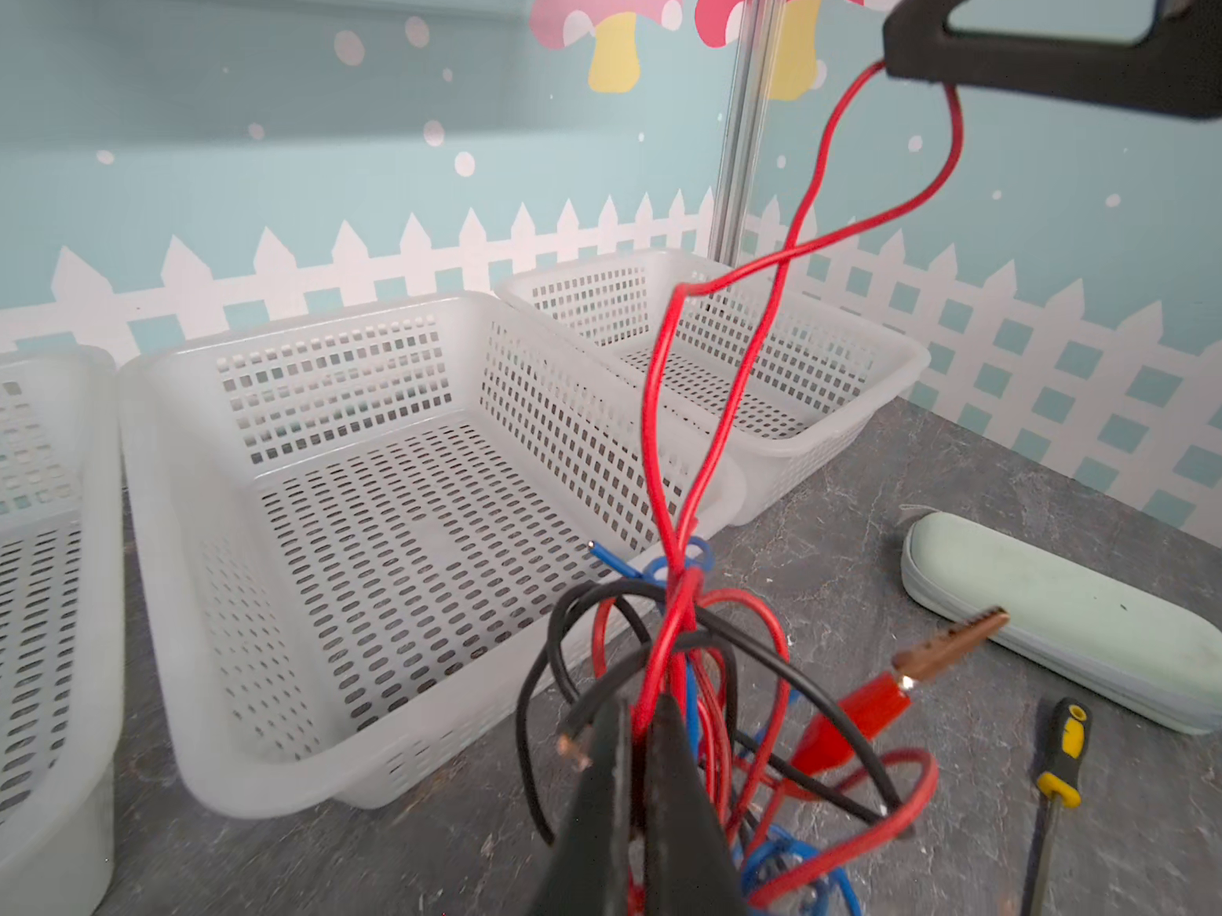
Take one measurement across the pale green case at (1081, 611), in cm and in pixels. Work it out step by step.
True size ≈ 6.8 cm
Edge pixels: (1053, 670), (1100, 575)
Size in pixels = √((1100 − 1053)² + (670 − 575)²) = 106 px
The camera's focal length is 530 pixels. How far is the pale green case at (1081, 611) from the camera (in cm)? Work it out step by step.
Distance from the camera = focal length × true size ÷ size in pixels = 530 × 6.8 ÷ 106 = 34.0 cm
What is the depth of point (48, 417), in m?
0.350
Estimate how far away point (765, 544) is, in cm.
41.0
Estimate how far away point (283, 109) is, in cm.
40.8
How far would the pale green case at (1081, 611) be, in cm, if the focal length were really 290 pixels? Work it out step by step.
Distance from the camera = focal length × true size ÷ size in pixels = 290 × 6.8 ÷ 106 = 18.6 cm
